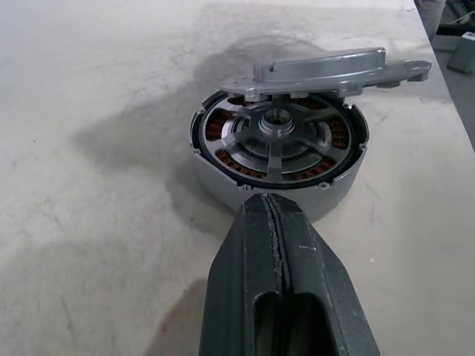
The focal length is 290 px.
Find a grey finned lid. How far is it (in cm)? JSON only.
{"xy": [340, 72], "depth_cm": 11.7}
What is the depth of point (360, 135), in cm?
14.4
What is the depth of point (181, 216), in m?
0.154
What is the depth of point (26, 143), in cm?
19.7
